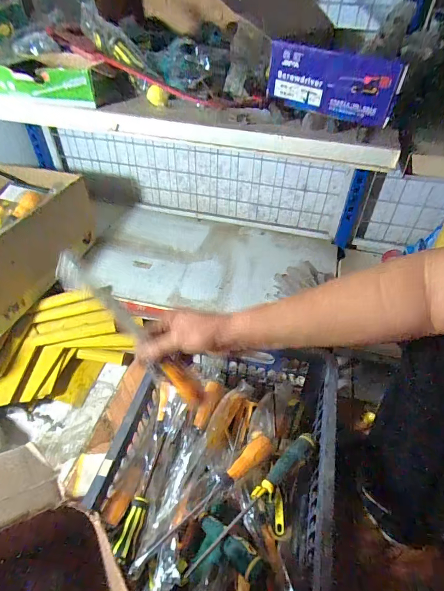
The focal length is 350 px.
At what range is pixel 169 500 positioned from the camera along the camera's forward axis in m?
0.445

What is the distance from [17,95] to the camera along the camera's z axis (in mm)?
541

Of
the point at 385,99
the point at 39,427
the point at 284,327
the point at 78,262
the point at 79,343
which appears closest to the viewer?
the point at 284,327

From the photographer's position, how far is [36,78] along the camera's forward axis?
0.514 m

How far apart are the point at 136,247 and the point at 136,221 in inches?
4.46

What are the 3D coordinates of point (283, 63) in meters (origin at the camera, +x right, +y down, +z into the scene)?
(0.084, -0.310, 0.501)

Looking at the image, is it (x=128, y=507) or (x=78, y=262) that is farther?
(x=78, y=262)

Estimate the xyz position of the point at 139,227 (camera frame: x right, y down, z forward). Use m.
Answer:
(-0.230, -0.187, 1.000)

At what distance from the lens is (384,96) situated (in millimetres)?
473

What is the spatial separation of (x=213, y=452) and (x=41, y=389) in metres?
0.387

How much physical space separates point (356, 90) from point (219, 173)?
54.2 centimetres

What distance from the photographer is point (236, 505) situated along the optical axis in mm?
456

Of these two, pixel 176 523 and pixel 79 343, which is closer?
pixel 176 523

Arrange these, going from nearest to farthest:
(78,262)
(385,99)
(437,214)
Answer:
(385,99) → (78,262) → (437,214)

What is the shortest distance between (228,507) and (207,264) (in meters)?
0.587

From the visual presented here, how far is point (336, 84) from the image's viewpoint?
19.09 inches

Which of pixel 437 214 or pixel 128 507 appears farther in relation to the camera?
pixel 437 214

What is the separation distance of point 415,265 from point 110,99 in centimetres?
52.8

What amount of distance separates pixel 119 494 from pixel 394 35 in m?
0.796

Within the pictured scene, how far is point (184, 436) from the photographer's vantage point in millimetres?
514

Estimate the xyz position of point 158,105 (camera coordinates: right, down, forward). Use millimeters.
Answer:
(-97, -286, 563)

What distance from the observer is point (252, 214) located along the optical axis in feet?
3.470

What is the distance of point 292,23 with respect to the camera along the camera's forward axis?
0.654 m
